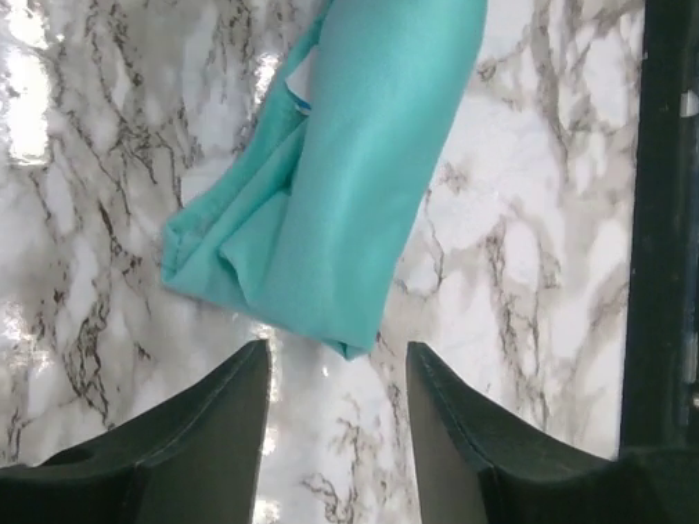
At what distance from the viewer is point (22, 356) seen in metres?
0.192

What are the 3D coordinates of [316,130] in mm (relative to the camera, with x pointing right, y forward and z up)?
(-12, 195, 46)

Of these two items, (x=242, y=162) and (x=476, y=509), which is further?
(x=242, y=162)

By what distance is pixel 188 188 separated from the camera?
0.714ft

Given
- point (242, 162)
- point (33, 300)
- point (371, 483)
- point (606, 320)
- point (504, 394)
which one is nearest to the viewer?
point (33, 300)

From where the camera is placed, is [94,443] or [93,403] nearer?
[94,443]

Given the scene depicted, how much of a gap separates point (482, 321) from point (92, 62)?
213mm

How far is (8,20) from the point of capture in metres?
0.190

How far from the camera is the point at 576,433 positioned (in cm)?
32.1

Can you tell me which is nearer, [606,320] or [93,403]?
[93,403]

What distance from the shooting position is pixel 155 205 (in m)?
0.212

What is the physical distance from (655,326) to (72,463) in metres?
0.371

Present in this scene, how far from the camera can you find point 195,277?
210 mm

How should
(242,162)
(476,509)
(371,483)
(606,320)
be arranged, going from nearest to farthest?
1. (476,509)
2. (242,162)
3. (371,483)
4. (606,320)

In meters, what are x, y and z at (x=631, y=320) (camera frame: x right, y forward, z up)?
(0.181, 0.342, -0.037)

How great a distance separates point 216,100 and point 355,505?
0.192 m

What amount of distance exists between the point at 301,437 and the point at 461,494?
0.592ft

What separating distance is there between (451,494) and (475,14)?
0.180 m

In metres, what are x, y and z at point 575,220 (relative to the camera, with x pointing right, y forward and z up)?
(0.133, 0.317, 0.024)

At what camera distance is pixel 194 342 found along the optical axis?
0.717 feet

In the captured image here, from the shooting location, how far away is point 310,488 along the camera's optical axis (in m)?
0.242

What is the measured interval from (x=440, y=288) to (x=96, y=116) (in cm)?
17.0

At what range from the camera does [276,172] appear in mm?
216
